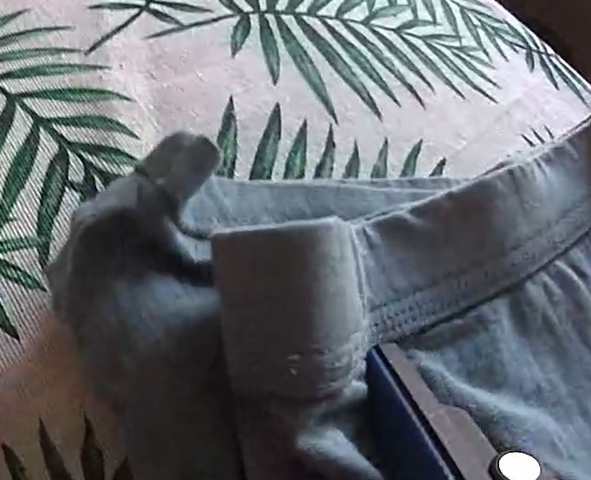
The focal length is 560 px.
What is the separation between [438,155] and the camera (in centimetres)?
19.0

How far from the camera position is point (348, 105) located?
7.50 inches

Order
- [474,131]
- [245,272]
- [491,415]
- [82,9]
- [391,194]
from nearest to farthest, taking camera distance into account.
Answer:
[245,272]
[491,415]
[391,194]
[82,9]
[474,131]

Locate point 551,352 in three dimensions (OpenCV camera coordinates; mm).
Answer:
(71, 30, 141)

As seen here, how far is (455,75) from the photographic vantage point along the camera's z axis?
0.221m

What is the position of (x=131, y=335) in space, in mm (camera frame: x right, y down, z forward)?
(-31, 18, 102)

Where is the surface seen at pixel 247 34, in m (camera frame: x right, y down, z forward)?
(-0.016, -0.075, 0.197)

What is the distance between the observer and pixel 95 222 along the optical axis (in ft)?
0.347

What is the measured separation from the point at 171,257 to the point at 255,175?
5.7 cm

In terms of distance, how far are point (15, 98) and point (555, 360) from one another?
0.574ft

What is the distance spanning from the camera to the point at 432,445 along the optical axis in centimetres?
8.7

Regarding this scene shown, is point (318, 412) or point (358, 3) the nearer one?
point (318, 412)

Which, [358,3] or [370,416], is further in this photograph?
[358,3]

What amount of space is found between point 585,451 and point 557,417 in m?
0.014

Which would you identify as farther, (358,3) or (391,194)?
(358,3)

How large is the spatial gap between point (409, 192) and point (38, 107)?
4.44 inches

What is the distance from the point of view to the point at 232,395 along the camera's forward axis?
9.8 cm

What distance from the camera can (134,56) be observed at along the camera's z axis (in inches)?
6.90

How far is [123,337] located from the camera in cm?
10.2

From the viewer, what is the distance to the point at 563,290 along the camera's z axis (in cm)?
15.2

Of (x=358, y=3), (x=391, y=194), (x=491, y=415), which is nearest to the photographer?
(x=491, y=415)

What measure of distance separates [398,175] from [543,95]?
0.362ft

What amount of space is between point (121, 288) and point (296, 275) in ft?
0.121
